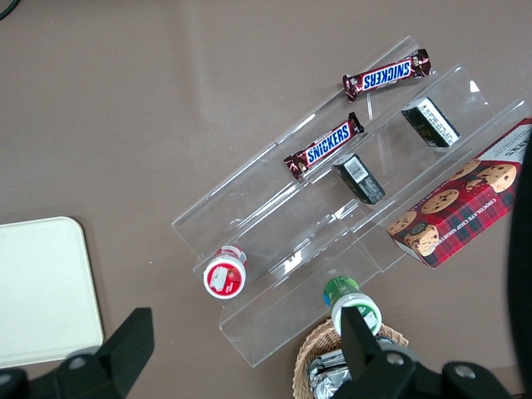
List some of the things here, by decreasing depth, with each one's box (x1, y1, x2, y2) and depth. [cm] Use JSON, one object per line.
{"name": "wicker basket", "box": [293, 318, 408, 399], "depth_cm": 60.2}
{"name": "clear acrylic display rack", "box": [172, 66, 530, 367], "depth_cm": 59.2}
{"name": "silver wrapped snack", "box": [313, 366, 352, 399], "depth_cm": 54.2}
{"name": "chocolate candy bar", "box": [342, 49, 431, 101], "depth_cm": 51.5}
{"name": "chocolate candy bar", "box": [283, 112, 364, 180], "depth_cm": 49.9}
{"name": "chocolate candy bar", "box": [333, 154, 386, 204], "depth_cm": 43.0}
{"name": "red and white bottle", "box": [204, 245, 247, 299], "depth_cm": 42.9}
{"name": "chocolate candy bar", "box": [401, 97, 461, 147], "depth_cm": 42.5}
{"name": "red cookie box", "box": [387, 119, 532, 268], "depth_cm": 37.6}

